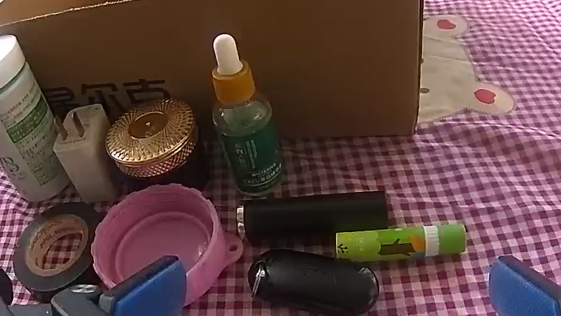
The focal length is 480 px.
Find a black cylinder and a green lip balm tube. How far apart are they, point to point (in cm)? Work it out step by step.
Black cylinder: at (315, 216), depth ~ 23.3 cm
Green lip balm tube: at (401, 243), depth ~ 22.2 cm
Offset across the image ~ 4.3 cm
Depth offset = 23.3 - 22.2 = 1.1 cm
Total distance = sqrt(offset across the image**2 + depth offset**2) = sqrt(4.3**2 + 1.1**2) = 4.4 cm
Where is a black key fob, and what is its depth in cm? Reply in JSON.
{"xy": [315, 283], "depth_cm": 20.9}
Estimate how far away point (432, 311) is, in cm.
20.7
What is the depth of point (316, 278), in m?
0.210
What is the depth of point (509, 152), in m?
0.277
